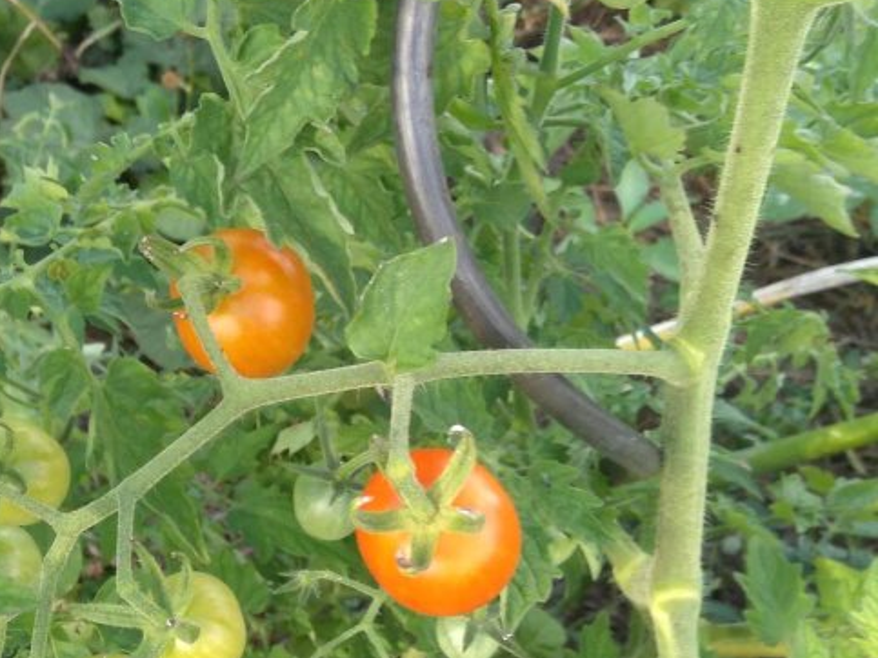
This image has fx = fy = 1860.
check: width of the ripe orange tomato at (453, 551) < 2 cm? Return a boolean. false
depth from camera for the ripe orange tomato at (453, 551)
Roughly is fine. Its depth is about 39 cm.
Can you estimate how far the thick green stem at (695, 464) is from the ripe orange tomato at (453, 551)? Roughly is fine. The distance is about 8 cm.
